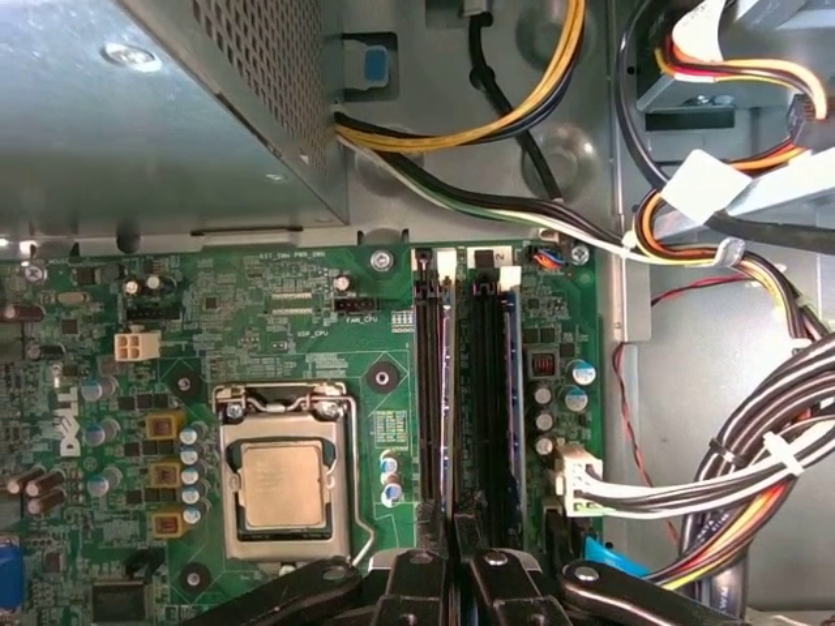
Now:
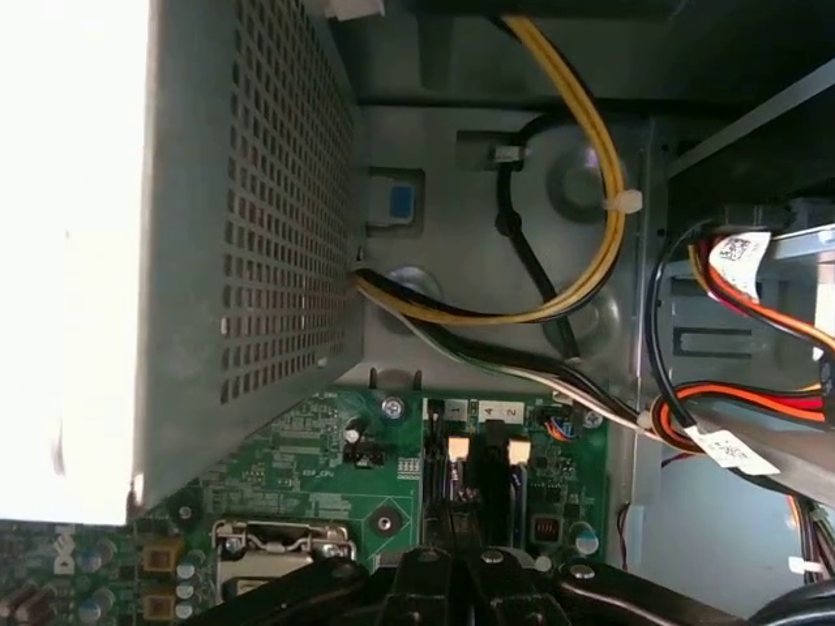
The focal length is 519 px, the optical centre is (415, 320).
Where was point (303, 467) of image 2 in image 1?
[297, 329]
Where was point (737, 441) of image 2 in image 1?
[709, 161]
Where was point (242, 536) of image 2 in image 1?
[241, 401]
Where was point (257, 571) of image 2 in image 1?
[260, 433]
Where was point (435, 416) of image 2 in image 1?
[423, 262]
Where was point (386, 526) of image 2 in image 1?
[384, 381]
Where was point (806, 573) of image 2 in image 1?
[794, 350]
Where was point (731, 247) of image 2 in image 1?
[691, 15]
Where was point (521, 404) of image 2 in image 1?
[508, 248]
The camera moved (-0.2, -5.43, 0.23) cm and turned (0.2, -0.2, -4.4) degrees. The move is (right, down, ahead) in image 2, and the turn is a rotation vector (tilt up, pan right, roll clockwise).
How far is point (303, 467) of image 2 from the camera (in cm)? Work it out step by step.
In image 1: (297, 329)
Lens distortion: small
Without the rotation = (297, 329) rotated by (-0.2, 0.2, 4.4) degrees = (298, 322)
Disparity in y = 322 - 467 = -145 px
Pixels from centre = 322 - 320 = 2 px
Depth = (focal length * move down - pixels from centre * move ahead) / disparity = (519 * (-5.43) - 2 * 0.23) / (-145) = (-2818.17 - 0.46) / (-145) = -2818.63 / (-145) = 19.4 cm
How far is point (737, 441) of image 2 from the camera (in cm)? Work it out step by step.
In image 1: (709, 161)
Lens distortion: small
Without the rotation = (709, 161) rotated by (-0.2, 0.2, 4.4) degrees = (722, 186)
Disparity in y = 186 - 441 = -255 px
Pixels from centre = 186 - 320 = -134 px
Depth = (focal length * move down - pixels from centre * move ahead) / disparity = (519 * (-5.43) - (-134) * 0.23) / (-255) = (-2818.17 - (-30.82)) / (-255) = -2787.35 / (-255) = 10.9 cm
